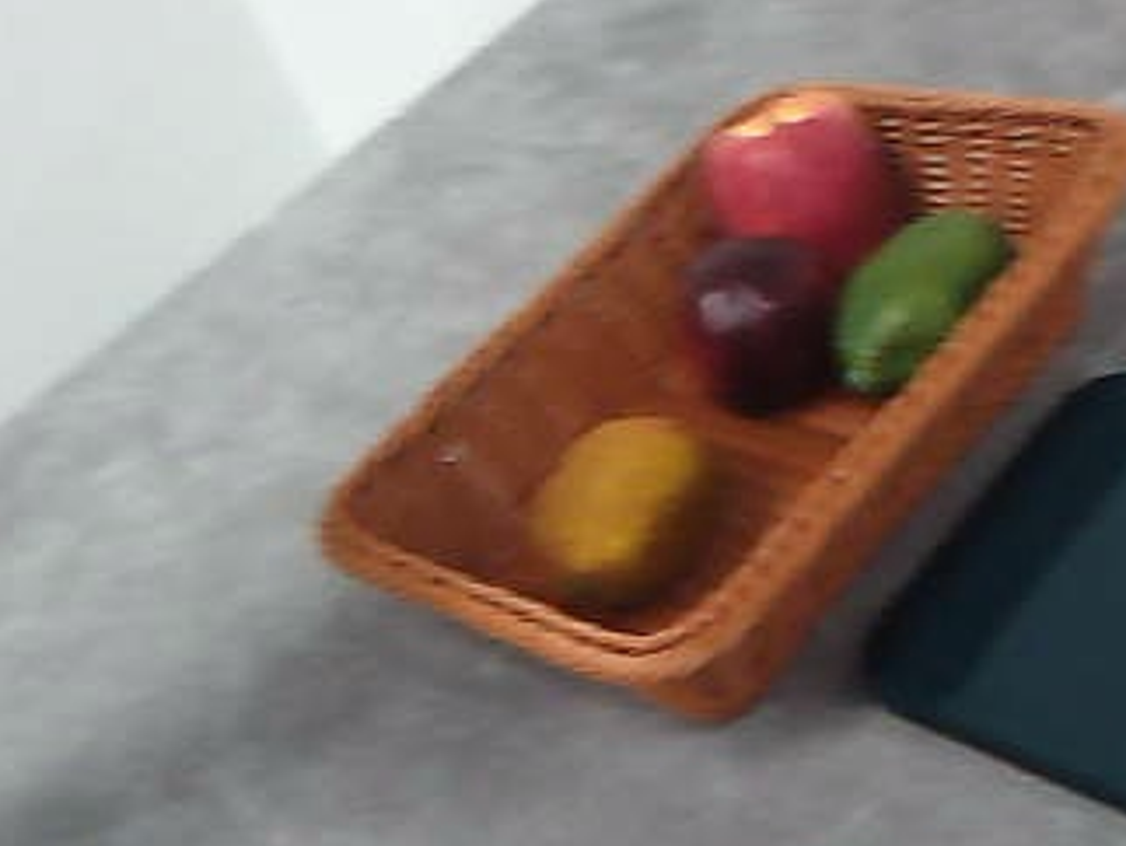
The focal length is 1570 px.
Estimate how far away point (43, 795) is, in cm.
59.6
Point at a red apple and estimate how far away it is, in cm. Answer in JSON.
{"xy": [795, 169], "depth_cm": 58.7}
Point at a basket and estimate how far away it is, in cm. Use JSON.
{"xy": [624, 361], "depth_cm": 62.6}
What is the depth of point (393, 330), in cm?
75.1
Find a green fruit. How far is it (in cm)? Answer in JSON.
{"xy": [903, 298], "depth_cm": 53.2}
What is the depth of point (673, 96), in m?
0.821
